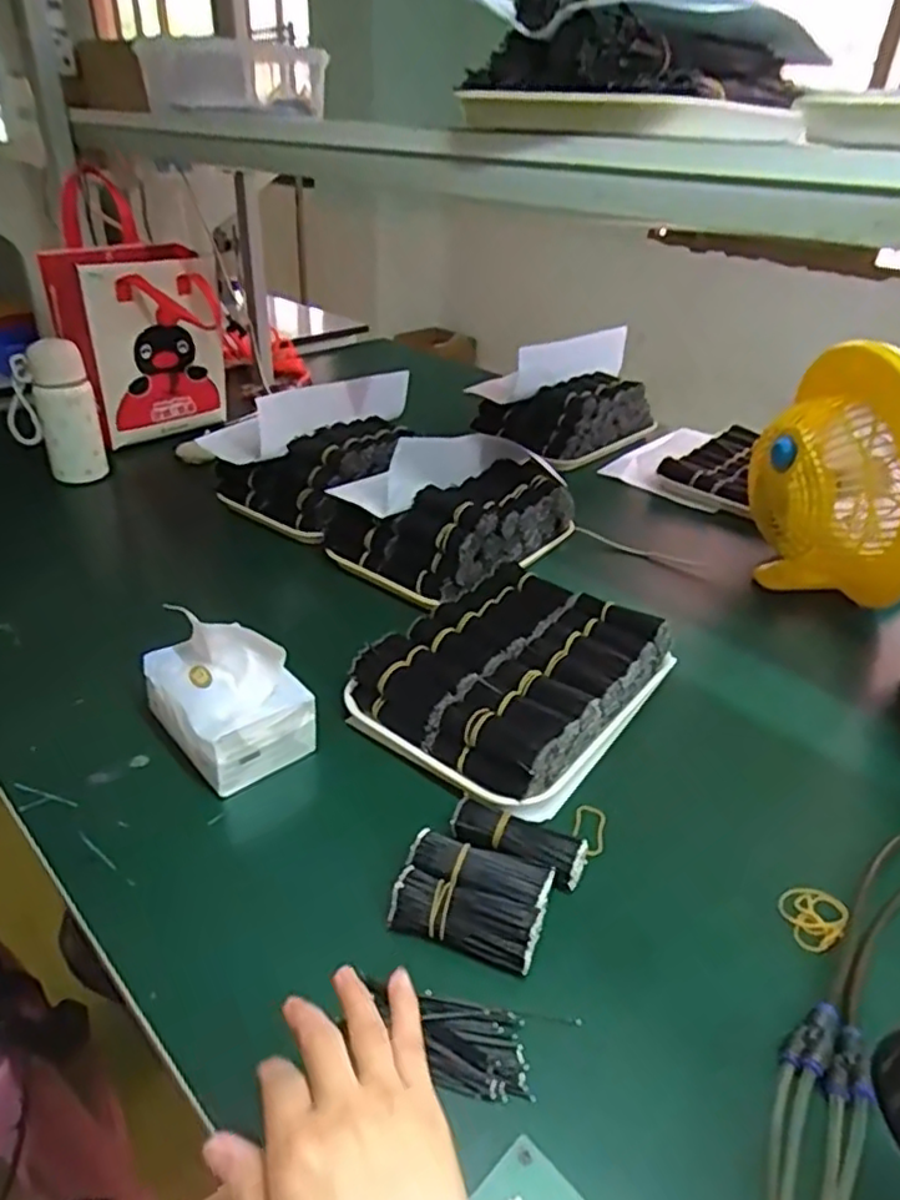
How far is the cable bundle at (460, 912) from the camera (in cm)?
52.0
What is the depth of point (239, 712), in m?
0.588
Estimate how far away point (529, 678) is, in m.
0.682
